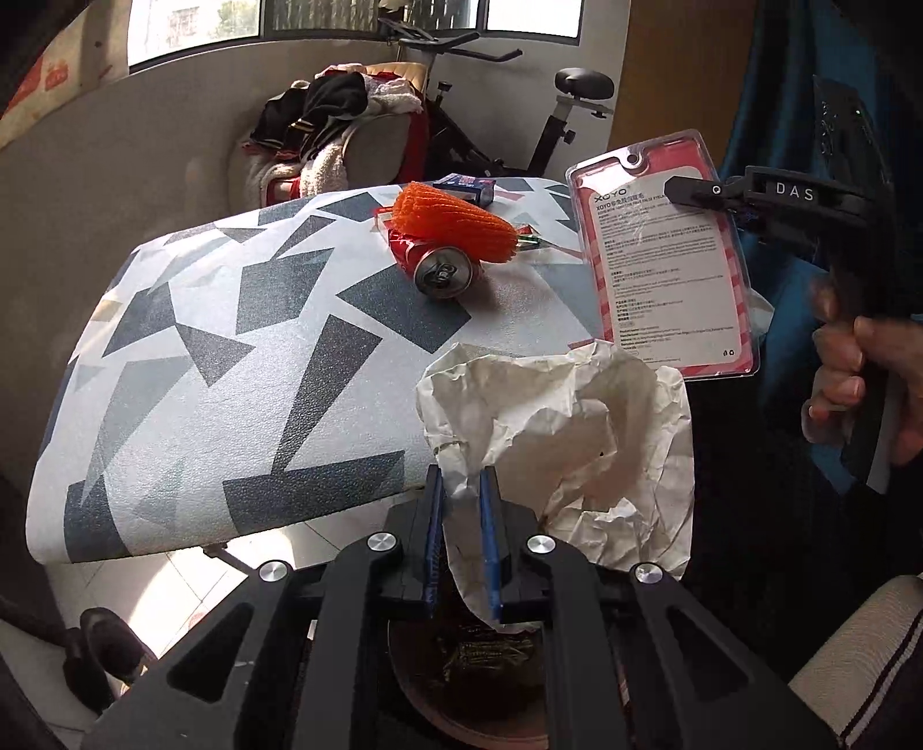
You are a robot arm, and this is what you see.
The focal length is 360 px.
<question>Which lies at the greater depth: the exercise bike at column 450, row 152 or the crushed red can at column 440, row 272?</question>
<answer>The exercise bike</answer>
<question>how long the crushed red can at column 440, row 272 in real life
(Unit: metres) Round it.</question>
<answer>About 0.07m</answer>
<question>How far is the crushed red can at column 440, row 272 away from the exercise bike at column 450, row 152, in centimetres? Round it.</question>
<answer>About 122cm</answer>
